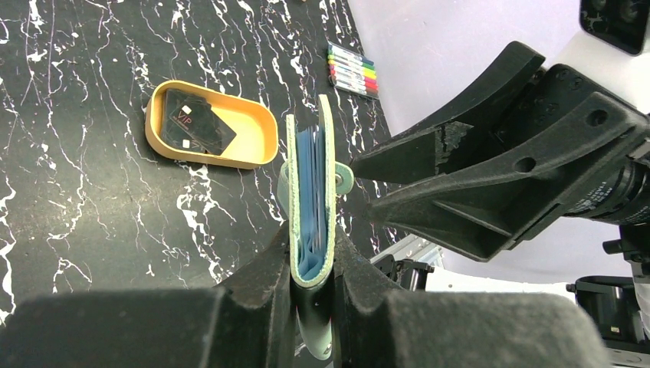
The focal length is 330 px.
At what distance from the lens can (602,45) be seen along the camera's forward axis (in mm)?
172

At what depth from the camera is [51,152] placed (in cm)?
37.4

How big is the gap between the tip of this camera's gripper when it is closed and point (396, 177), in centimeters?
8.5

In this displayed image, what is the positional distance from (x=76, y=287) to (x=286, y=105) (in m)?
0.42

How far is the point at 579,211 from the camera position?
20.0 centimetres

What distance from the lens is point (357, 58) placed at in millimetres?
769

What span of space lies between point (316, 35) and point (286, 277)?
0.72 meters

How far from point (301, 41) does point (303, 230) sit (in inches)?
25.76

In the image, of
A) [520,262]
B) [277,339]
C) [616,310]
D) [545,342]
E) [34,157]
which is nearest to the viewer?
[545,342]

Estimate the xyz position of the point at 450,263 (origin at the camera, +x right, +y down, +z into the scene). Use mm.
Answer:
(329, 191, 828)

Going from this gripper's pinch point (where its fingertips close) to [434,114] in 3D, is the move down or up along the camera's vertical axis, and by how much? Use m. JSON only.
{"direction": "up", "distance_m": 0.061}

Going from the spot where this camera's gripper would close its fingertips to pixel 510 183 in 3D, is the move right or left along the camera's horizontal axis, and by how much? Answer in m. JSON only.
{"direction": "right", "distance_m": 0.102}

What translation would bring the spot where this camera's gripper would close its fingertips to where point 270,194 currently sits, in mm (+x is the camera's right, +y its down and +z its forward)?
(-79, -6, 405)

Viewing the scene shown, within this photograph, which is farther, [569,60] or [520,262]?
[520,262]

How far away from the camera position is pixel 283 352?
71 mm

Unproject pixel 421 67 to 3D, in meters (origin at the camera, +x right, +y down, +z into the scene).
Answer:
(0.234, -0.272, 0.749)

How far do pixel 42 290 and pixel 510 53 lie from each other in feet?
1.54

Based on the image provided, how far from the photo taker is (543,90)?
0.18 metres

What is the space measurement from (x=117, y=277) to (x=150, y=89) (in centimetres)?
25.6

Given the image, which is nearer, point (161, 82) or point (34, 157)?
point (34, 157)

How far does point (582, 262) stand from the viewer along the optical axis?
0.62 meters

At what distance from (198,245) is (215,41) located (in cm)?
33.5

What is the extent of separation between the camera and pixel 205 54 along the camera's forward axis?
529mm

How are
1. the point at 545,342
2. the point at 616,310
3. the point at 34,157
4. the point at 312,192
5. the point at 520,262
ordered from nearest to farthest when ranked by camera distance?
the point at 545,342
the point at 312,192
the point at 34,157
the point at 616,310
the point at 520,262

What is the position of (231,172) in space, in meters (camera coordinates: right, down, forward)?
(-0.137, -0.022, 0.516)

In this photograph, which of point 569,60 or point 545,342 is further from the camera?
point 569,60

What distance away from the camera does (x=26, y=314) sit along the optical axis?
32mm
